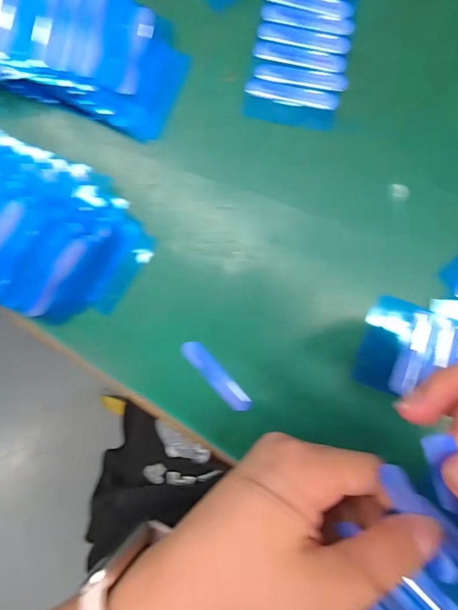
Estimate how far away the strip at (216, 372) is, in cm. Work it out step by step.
Edges: (185, 342), (246, 411)
Real size ≈ 5.6 cm
Apparent size = √((246 - 185)² + (411 - 342)²) = 92 px
Focal length ≈ 360 px
Distance from the camera = focal length · real size / apparent size = 360 · 5.6 / 92 = 21.9 cm
